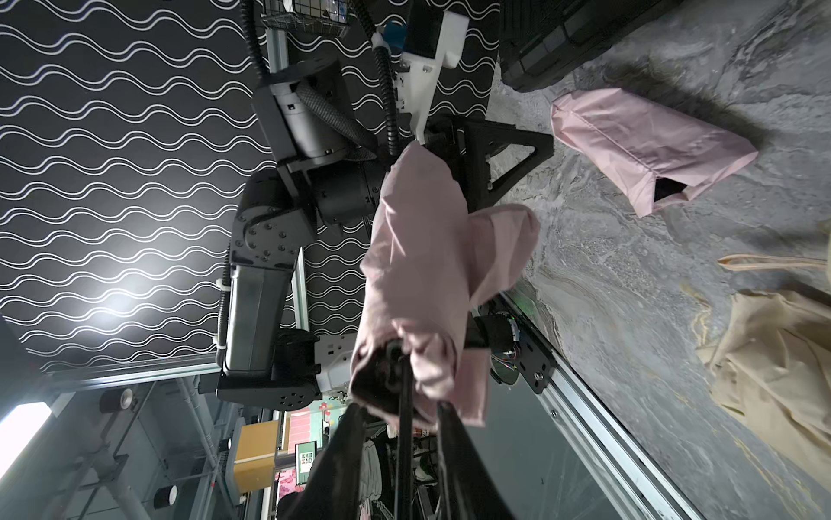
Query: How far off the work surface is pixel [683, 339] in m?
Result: 0.000 m
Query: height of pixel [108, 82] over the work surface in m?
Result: 0.636 m
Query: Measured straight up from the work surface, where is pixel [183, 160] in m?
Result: 0.559 m
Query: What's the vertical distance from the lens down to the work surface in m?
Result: 0.329 m
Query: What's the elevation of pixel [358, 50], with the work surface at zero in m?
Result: 0.245 m
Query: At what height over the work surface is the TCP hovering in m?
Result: 0.305 m
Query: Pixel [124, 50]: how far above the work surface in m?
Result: 0.603 m
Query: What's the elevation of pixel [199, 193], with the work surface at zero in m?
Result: 0.545 m
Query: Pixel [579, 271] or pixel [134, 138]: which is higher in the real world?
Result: pixel [134, 138]
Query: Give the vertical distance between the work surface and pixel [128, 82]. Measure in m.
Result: 0.610 m
